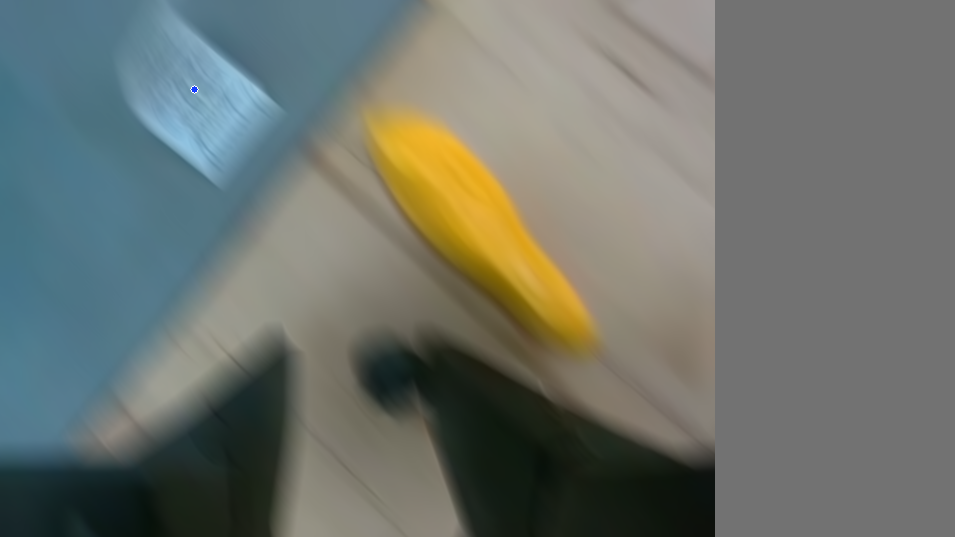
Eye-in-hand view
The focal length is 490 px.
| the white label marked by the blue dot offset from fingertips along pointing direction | 3.4 centimetres |
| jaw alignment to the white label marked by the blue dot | 4.1 centimetres to the left, 5.6 centimetres up |
